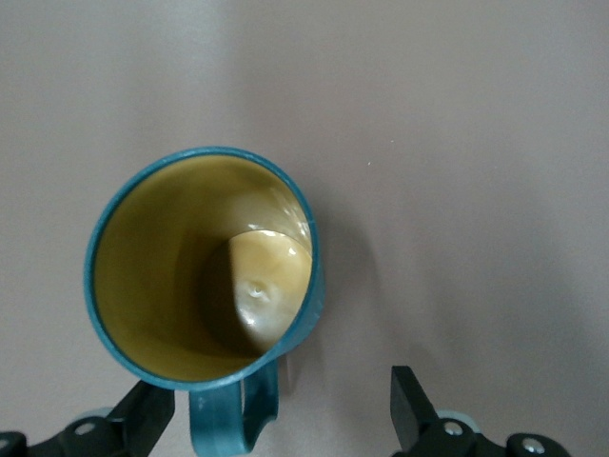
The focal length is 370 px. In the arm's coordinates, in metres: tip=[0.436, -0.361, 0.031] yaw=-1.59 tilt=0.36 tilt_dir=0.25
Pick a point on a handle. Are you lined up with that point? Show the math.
Handle: pixel (226, 426)
Spot straight below the gripper: (295, 364)
Error right in the picture ≈ -0.016 m
Error up in the picture ≈ -0.015 m
Picture right, in the arm's axes = (cos(yaw), sin(yaw)) = (cos(-1.59), sin(-1.59)) = (-0.019, -1.000)
Picture up, in the arm's axes = (-sin(yaw), cos(yaw)) = (1.000, -0.019)
Move = error right × picture right + error up × picture up = -0.016 × (-0.019, -1.000) + (-0.015) × (1.000, -0.019) = (-0.015, 0.016) m
Target = tip + move = (0.436, -0.361) + (-0.015, 0.016) = (0.421, -0.345) m
Distance to move = √((-0.015)² + 0.016²) = 0.022 m
Lined up (within 0.02 m)? 0.022 ≥ 0.02, so no
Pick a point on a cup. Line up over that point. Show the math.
Cup: pixel (204, 276)
Spot straight below the gripper: (295, 364)
Error right in the picture ≈ -0.049 m
Error up in the picture ≈ 0.047 m
Picture right, in the arm's axes = (cos(yaw), sin(yaw)) = (cos(-1.59), sin(-1.59)) = (-0.019, -1.000)
Picture up, in the arm's axes = (-sin(yaw), cos(yaw)) = (1.000, -0.019)
Move = error right × picture right + error up × picture up = -0.049 × (-0.019, -1.000) + 0.047 × (1.000, -0.019) = (0.048, 0.048) m
Target = tip + move = (0.436, -0.361) + (0.048, 0.048) = (0.484, -0.313) m
Distance to move = √(0.048² + 0.048²) = 0.068 m
Lined up already (within 0.02 m)? 0.068 ≥ 0.02, so no
